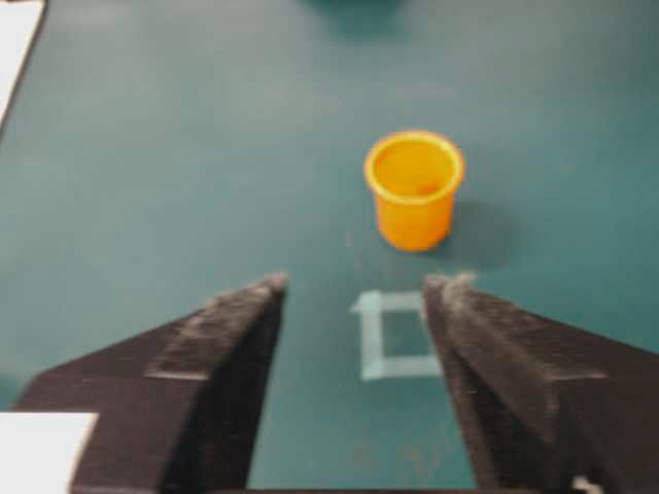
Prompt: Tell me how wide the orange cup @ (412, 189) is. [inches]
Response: 2.2

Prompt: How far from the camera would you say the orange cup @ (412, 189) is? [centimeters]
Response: 44.7

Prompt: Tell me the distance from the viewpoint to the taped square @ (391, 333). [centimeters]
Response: 40.8

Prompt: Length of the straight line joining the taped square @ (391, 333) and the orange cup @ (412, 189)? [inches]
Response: 4.0

